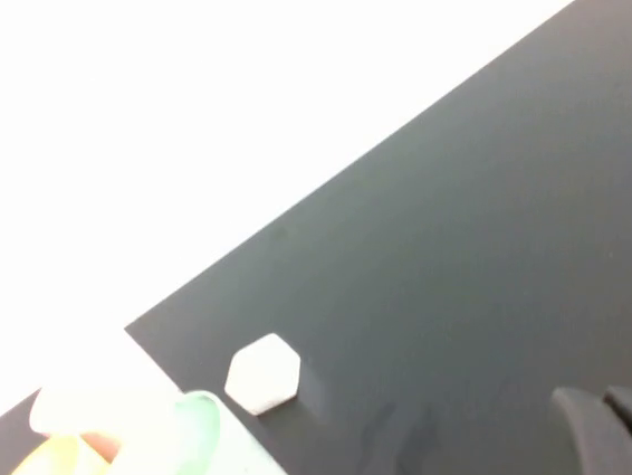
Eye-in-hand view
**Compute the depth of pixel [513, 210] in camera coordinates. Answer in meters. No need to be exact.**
0.34

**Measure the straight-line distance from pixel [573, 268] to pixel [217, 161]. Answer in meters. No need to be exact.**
0.34

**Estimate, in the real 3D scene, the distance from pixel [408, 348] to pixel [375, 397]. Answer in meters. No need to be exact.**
0.03

